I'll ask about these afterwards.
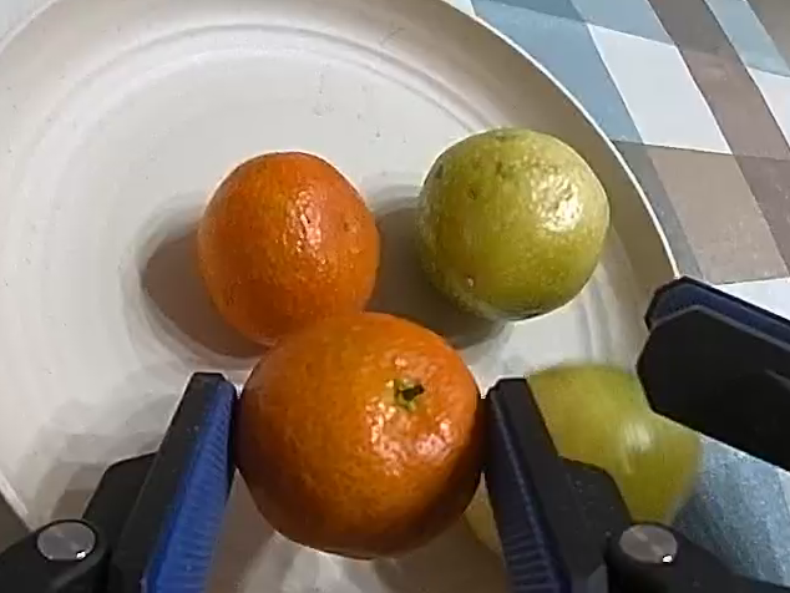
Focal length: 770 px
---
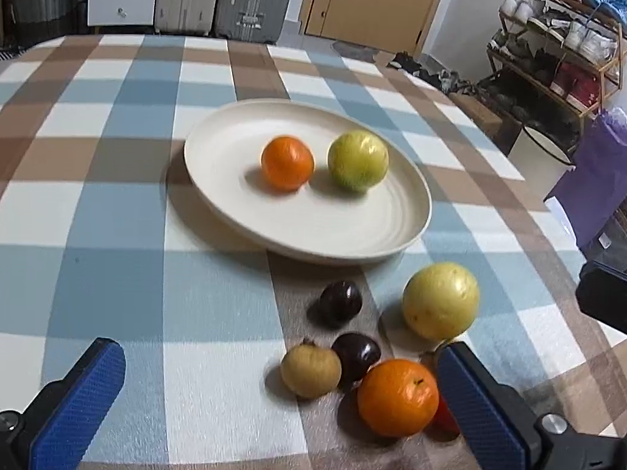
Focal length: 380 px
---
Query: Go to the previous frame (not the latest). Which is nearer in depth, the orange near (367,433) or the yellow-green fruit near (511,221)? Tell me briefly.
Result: Pretty sure it's the orange.
